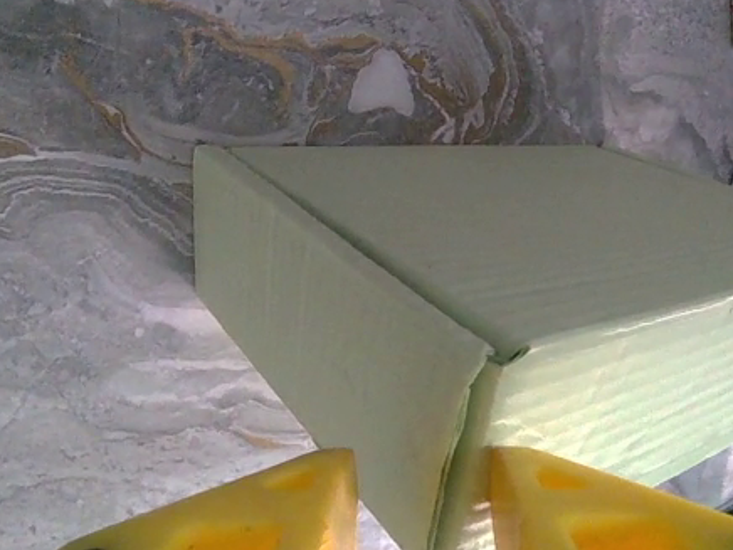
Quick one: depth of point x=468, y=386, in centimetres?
8.7
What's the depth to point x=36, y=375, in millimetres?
160
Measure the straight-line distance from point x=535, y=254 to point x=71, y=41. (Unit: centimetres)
10.1
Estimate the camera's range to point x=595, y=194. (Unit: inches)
6.4
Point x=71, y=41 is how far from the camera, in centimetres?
13.3
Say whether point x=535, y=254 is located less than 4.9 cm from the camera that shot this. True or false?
False
